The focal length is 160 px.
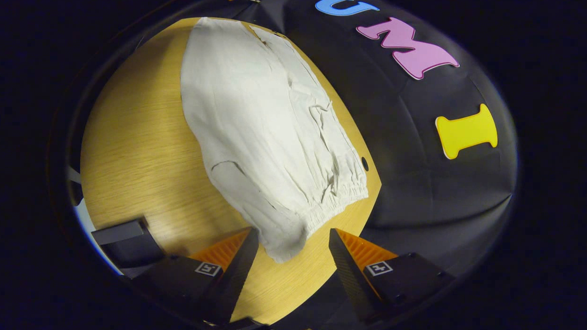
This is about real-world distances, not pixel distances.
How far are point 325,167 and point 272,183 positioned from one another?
0.119 m

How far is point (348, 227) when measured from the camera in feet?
0.879

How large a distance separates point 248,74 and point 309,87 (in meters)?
0.218

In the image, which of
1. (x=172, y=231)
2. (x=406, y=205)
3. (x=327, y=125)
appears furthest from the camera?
(x=406, y=205)

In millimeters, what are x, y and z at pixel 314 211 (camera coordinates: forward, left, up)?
(207, -31, -77)

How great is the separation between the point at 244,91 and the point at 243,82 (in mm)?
24

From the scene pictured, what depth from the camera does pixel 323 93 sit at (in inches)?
16.41

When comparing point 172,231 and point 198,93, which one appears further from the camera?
point 198,93

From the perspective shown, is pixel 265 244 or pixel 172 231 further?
pixel 265 244

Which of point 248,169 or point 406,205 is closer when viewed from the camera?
point 248,169

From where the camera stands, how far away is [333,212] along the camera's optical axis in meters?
0.238

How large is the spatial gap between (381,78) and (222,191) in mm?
643

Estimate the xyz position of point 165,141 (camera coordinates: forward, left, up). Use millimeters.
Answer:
(103, 123, 26)

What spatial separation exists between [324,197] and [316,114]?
21.1cm

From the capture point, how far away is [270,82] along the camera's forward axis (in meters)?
0.239

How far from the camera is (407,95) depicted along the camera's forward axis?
1.214 feet

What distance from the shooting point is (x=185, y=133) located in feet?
0.402

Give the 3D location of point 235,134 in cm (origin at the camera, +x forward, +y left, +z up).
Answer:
(15.6, 6.5, 3.9)

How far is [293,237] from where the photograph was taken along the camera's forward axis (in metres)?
0.163

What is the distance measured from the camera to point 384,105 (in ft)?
1.499

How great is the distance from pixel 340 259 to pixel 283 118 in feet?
0.737

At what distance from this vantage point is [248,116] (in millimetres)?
175

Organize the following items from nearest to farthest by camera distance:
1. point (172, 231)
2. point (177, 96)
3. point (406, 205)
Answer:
point (172, 231), point (177, 96), point (406, 205)
